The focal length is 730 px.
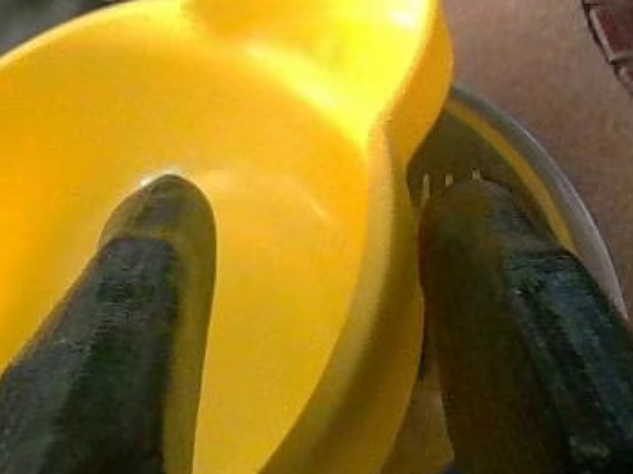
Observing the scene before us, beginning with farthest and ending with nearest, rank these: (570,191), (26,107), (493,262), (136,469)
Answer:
1. (26,107)
2. (570,191)
3. (493,262)
4. (136,469)

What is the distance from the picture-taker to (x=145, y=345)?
66 mm

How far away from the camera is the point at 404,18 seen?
0.382 ft

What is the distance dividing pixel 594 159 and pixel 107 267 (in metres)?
0.114

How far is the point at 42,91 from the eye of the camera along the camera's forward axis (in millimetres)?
155

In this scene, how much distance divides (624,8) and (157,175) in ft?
0.385

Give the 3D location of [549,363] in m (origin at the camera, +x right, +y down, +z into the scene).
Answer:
(0.020, 0.011, 0.065)

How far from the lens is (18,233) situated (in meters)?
0.167

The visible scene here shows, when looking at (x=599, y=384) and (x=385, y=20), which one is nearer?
(x=599, y=384)

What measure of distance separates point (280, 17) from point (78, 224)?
7.0 cm

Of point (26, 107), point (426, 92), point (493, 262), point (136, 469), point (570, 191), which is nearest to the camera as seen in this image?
point (136, 469)

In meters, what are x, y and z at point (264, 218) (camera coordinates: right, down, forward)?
(-0.012, -0.004, 0.157)

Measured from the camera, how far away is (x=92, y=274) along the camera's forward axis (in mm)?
73

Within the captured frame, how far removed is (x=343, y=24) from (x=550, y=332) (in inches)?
3.17

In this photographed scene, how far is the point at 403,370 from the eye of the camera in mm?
94

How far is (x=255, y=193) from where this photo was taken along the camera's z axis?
0.158m

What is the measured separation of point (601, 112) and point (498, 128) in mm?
34

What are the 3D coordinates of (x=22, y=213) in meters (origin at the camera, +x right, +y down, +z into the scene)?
(-0.070, -0.005, 0.166)

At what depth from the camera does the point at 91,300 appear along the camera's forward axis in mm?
69

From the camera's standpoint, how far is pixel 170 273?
7.6 cm

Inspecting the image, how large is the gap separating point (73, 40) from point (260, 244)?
0.194 feet

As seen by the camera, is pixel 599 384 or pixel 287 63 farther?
pixel 287 63

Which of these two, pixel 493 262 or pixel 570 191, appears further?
pixel 570 191
